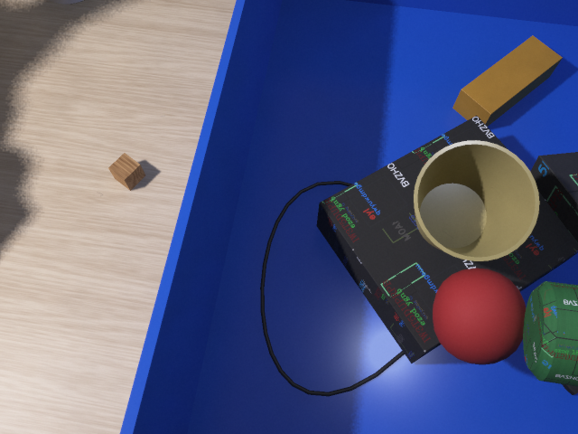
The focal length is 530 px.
(1) If you measured from the camera, would the block at 126,171 or the cup at 476,201 be closer?
Options: the block | the cup
Solution: the cup
(2) Depth to pixel 425,113, please.
Options: 28.5 centimeters | 59.7 centimeters | 13.6 centimeters | 125.3 centimeters
Solution: 59.7 centimeters
(3) Tell me the distance from the viewpoint to pixel 375,184.
Options: 16.1 centimeters | 28.1 centimeters | 49.3 centimeters | 86.3 centimeters
Solution: 49.3 centimeters
(4) How far does pixel 256,202 lie from the point of view of this shot?
Options: 153.9 centimeters | 92.0 centimeters | 55.1 centimeters
Solution: 55.1 centimeters
(5) Distance, the block at 126,171 to pixel 210,263?
Options: 64.8 centimeters | 15.8 centimeters | 131.2 centimeters | 32.0 centimeters
Solution: 15.8 centimeters
(6) Okay, how far behind pixel 508,307 does pixel 66,221 sit?
Options: 17.3 centimeters | 36.1 centimeters
Solution: 17.3 centimeters
(7) How far does pixel 210,263 lie from the point of view of this shot?
Options: 28.2 centimeters | 17.5 centimeters | 45.6 centimeters | 73.6 centimeters
Solution: 45.6 centimeters
